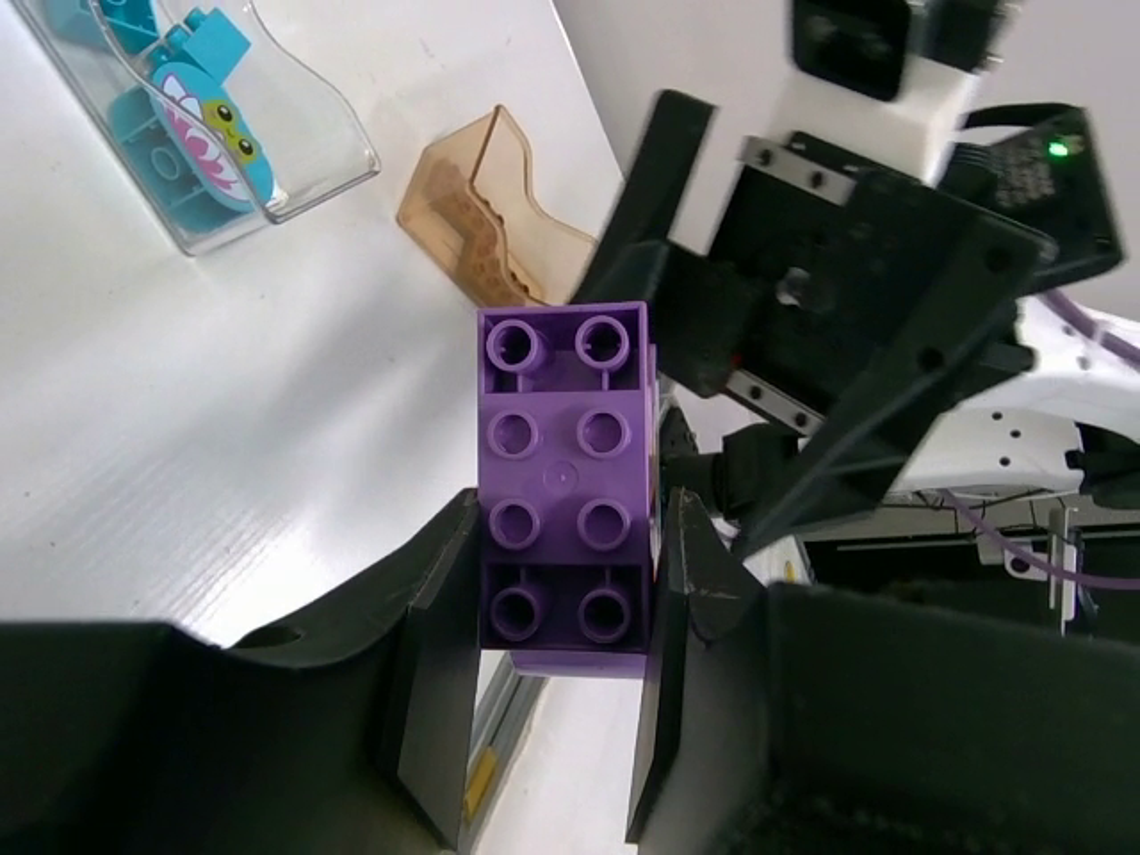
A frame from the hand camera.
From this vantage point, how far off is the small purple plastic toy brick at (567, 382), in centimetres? around 13.7 centimetres
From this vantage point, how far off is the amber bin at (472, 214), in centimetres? around 40.8 centimetres
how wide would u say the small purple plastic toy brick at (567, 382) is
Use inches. around 1.3 inches
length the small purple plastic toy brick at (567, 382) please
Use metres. around 0.069 metres
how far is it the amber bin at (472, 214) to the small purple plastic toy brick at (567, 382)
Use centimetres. around 30.1 centimetres
